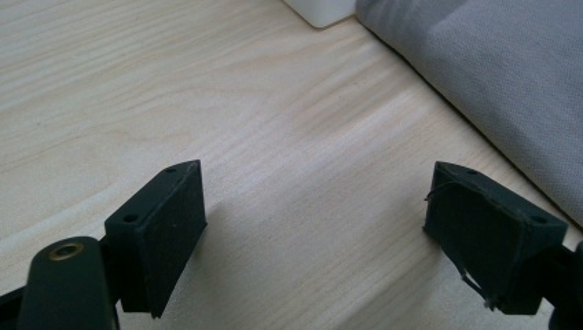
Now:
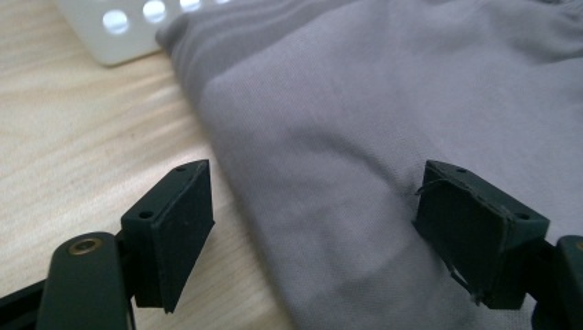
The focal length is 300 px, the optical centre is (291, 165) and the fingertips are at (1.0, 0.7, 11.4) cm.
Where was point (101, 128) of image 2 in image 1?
[327, 80]
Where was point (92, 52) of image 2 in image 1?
[307, 18]
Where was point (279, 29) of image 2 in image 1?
out of view
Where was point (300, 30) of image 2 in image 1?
out of view
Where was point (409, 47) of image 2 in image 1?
out of view
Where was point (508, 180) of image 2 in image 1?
out of view
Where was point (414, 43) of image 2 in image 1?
out of view
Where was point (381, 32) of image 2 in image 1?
out of view
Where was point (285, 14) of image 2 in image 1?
out of view
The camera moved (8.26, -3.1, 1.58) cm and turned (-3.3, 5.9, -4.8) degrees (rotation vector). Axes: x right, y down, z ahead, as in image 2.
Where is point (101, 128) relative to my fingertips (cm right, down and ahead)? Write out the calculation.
In image 1: (327, 80)
Lens distortion: small
With the camera's turn undone = (327, 80) rotated by (3.3, -5.9, 4.8) degrees = (304, 64)
Disparity in x = 304 - 101 = 203 px
Pixels from centre = 304 - 291 = 13 px
Depth = (focal length * move right - pixels from centre * move ahead) / disparity = (300 * 8.26 - 13 * 1.58) / 203 = (2478 - 20.54) / 203 = 2457.46 / 203 = 12.1 cm
Right of the camera = (x - centre x) * depth / focal length = (101 - 291) * 12.1 / 300 = -7.7 cm
Down from the camera = (y - centre y) * depth / focal length = (128 - 165) * 12.1 / 300 = -1.5 cm
From the fingertips = (right, down, depth) - fingertips = (-7.7, -1.5, 12.1) - (1.0, 0.7, 11.4) = (-8.7, -2.2, 0.7) cm
Would closing now pinch that exact spot? no
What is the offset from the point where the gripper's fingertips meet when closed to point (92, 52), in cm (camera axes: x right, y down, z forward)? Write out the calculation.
In image 1: (307, 18)
Lens distortion: small
With the camera's turn undone = (307, 18) rotated by (3.3, -5.9, 4.8) degrees = (289, -3)
Disparity in x = 289 - 92 = 197 px
Pixels from centre = 289 - 291 = -2 px
Depth = (focal length * move right - pixels from centre * move ahead) / disparity = (300 * 8.26 - (-2) * 1.58) / 197 = (2478 - (-3.16)) / 197 = 2481.16 / 197 = 12.6 cm
Right of the camera ~ -8.5 cm
Down from the camera ~ -4.8 cm
From the fingertips = (right, down, depth) - fingertips = (-8.5, -4.8, 12.6) - (1.0, 0.7, 11.4) = (-9.5, -5.5, 1.2) cm
Would closing now pinch that exact spot? no
